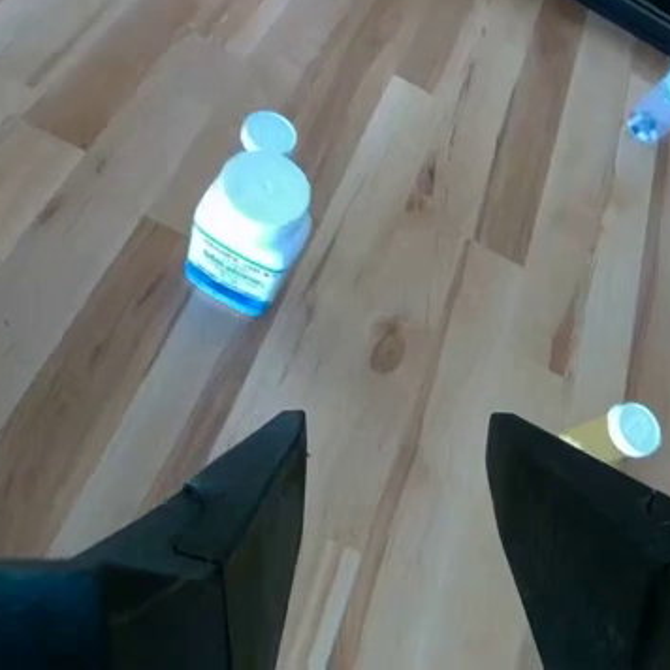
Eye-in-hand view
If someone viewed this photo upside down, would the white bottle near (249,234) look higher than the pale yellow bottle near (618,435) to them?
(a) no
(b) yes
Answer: a
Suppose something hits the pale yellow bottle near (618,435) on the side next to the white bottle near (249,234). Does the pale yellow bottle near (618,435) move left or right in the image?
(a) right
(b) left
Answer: a
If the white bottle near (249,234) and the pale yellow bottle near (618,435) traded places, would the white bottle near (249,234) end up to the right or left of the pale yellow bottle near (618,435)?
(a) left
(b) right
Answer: b
